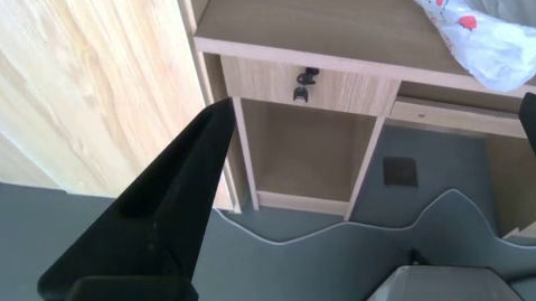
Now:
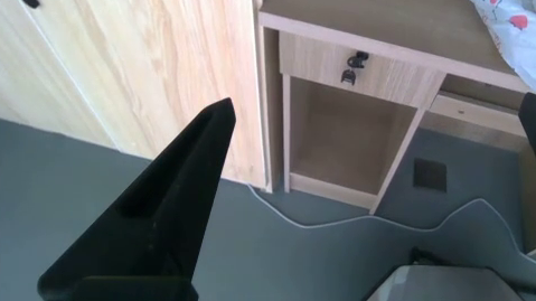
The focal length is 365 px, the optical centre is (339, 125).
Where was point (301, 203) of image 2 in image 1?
[273, 219]
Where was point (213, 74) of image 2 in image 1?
[155, 104]
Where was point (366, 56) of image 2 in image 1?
[316, 71]
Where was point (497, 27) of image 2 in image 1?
[446, 29]
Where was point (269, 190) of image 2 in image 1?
[237, 211]
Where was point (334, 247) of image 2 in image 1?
[311, 261]
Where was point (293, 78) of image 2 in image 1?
[244, 100]
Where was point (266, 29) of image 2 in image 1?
[206, 54]
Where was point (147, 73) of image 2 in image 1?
[81, 111]
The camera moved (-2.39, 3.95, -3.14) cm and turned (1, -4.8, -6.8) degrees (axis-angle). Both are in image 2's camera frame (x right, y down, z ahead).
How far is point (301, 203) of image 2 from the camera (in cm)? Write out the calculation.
In image 1: (273, 219)
Lens distortion: small
Corrected for the turn = (273, 219) rotated by (-1, 4.8, 6.8) degrees = (293, 218)
Parallax in y = 218 - 203 = 15 px
Pixels from centre = 218 - 125 = 93 px
Depth = (focal length × move down - pixels from centre × move ahead) / parallax = (365 × 3.95 - 93 × (-3.14)) / 15 = (1441.75 - (-292.02)) / 15 = 1733.77 / 15 = 115.6 cm
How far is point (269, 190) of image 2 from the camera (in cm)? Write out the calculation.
In image 1: (237, 211)
Lens distortion: small
Corrected for the turn = (237, 211) rotated by (-1, 4.8, 6.8) degrees = (259, 205)
Parallax in y = 205 - 190 = 15 px
Pixels from centre = 205 - 125 = 80 px
Depth = (focal length × move down - pixels from centre × move ahead) / parallax = (365 × 3.95 - 80 × (-3.14)) / 15 = (1441.75 - (-251.2)) / 15 = 1692.95 / 15 = 112.9 cm
